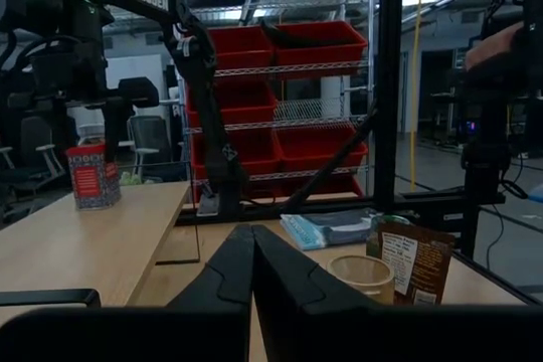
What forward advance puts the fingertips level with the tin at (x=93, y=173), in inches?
Approximately 11.6 in.
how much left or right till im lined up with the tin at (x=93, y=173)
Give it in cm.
That's 17.9 cm left.
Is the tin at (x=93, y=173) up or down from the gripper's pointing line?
You'd move down.
